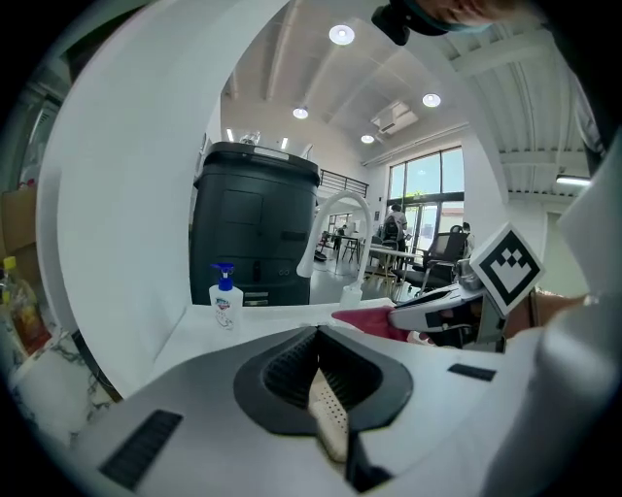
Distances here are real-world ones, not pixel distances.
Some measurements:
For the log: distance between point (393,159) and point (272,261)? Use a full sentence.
Measured in 3D, the distance from point (393,159) to point (272,261) is 6.69 m.
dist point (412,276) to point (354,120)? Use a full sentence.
The estimated distance from point (354,120) to point (412,276) is 5.87 m.
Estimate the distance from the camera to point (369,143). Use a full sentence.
Point (369,143) appears at a camera distance of 5.35 m.
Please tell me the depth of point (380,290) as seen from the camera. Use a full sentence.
The z-distance from the camera to point (380,290) is 1.79 m.
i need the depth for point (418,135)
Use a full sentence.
Measured from the camera, point (418,135) is 3.50 m away.
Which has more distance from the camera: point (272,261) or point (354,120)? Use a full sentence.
Of point (354,120) and point (272,261), the one sitting further away is point (354,120).
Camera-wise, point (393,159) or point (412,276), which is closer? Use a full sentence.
In this photo, of point (393,159) and point (412,276), the one closer to the camera is point (412,276).
